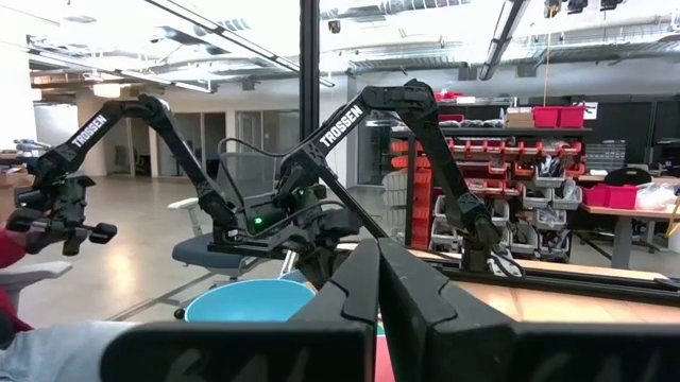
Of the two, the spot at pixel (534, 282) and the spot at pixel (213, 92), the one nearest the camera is the spot at pixel (534, 282).
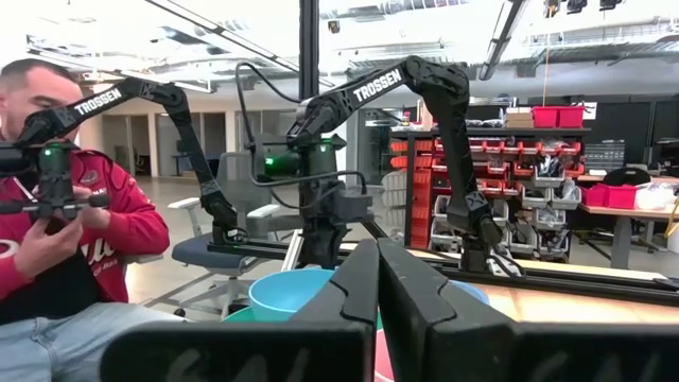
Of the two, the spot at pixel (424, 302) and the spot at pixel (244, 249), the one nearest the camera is the spot at pixel (424, 302).
